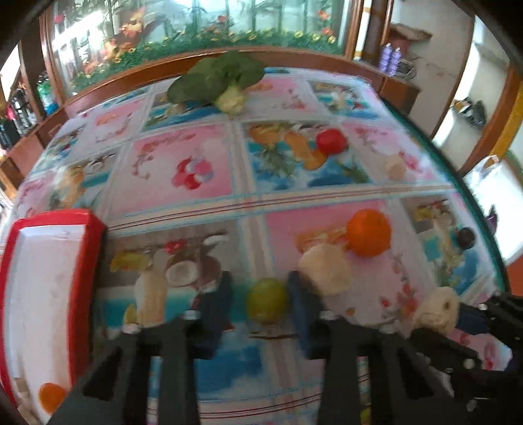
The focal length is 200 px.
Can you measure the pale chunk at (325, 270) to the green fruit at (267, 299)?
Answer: 1.4 inches
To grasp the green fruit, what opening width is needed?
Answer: 0.9 inches
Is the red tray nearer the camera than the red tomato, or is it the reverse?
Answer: the red tray
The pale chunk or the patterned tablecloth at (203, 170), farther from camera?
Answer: the patterned tablecloth
